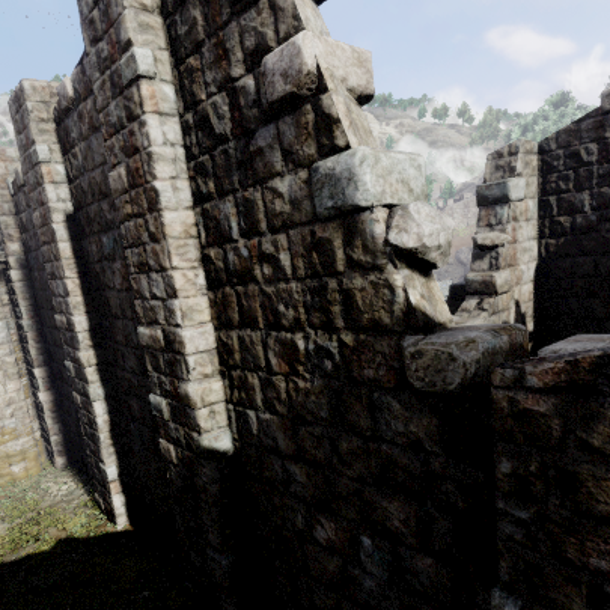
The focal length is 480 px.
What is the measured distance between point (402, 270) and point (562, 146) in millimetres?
9847

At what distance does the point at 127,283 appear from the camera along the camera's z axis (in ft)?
25.0

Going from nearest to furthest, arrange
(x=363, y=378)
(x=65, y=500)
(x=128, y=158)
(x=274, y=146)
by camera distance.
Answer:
(x=363, y=378)
(x=274, y=146)
(x=128, y=158)
(x=65, y=500)

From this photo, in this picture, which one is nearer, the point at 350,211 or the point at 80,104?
the point at 350,211

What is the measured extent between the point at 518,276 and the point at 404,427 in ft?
29.3

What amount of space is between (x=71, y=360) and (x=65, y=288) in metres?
1.59

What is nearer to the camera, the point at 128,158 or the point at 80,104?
the point at 128,158

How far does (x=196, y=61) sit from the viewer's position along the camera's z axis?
17.3 feet

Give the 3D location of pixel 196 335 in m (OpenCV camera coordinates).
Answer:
(-1.30, 0.38, 5.67)

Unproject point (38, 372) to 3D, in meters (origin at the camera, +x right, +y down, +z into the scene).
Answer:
(-7.28, 1.87, 12.64)

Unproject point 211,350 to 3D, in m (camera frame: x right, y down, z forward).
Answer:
(-1.15, 0.58, 5.82)

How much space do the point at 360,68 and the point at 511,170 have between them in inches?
322

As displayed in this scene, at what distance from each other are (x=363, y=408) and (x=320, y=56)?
2862mm

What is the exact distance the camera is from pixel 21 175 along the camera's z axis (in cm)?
1127

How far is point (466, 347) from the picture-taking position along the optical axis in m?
3.33

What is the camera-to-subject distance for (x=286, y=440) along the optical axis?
5.06m

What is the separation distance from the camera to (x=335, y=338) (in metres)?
4.32

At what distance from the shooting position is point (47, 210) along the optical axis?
8.77 metres

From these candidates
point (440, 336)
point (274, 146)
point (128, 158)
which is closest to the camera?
point (440, 336)

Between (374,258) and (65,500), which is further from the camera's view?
(65,500)

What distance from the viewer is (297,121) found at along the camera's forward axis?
4.31m

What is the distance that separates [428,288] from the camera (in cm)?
398

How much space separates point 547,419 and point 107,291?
294 inches
